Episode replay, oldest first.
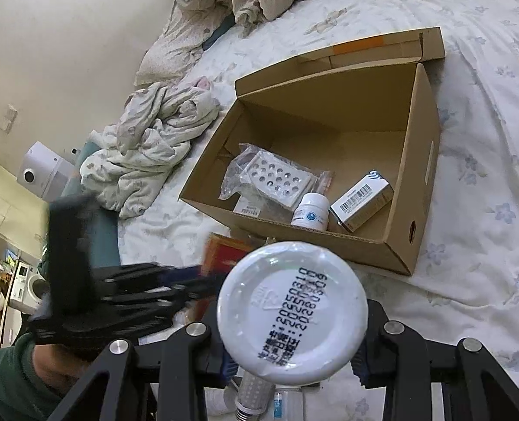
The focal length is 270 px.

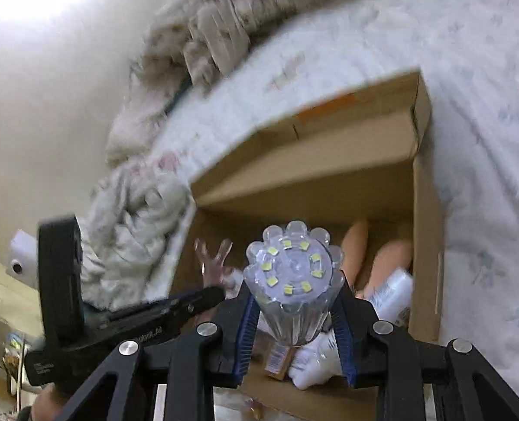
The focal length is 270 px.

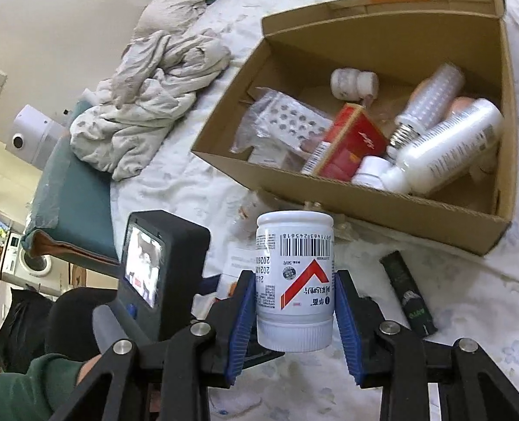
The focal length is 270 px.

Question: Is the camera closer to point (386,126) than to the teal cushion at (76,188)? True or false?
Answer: true

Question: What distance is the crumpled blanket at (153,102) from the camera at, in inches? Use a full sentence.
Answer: The crumpled blanket at (153,102) lies at roughly 19.9 in from the camera.

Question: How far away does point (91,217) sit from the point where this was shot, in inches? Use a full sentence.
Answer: From the viewpoint of this photo, point (91,217) is 20.6 in away.

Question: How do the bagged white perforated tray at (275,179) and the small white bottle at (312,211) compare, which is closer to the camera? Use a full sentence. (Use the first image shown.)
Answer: Between the small white bottle at (312,211) and the bagged white perforated tray at (275,179), the nearer to the camera turns out to be the small white bottle.

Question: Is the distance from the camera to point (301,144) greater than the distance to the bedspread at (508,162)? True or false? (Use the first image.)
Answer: true

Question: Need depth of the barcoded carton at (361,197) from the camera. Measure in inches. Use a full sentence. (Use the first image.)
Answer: The image puts the barcoded carton at (361,197) at a depth of 10.0 in.

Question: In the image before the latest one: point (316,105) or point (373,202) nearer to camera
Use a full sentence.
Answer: Between point (316,105) and point (373,202), the lens is nearest to point (373,202).

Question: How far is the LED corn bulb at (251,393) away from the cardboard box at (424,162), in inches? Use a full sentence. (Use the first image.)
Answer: The Euclidean distance from the LED corn bulb at (251,393) to the cardboard box at (424,162) measures 10.8 in.

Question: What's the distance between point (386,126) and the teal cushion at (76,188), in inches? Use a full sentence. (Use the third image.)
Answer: From point (386,126) to the teal cushion at (76,188) it is 25.8 in.

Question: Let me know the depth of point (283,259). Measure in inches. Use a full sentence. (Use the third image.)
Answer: The distance from the camera to point (283,259) is 4.0 in.

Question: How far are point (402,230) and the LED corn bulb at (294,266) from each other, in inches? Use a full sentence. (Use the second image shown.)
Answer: The segment joining point (402,230) and the LED corn bulb at (294,266) has a length of 7.4 in.

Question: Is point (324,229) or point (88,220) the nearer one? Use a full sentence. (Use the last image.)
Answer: Of point (88,220) and point (324,229), the one nearer the lens is point (324,229).

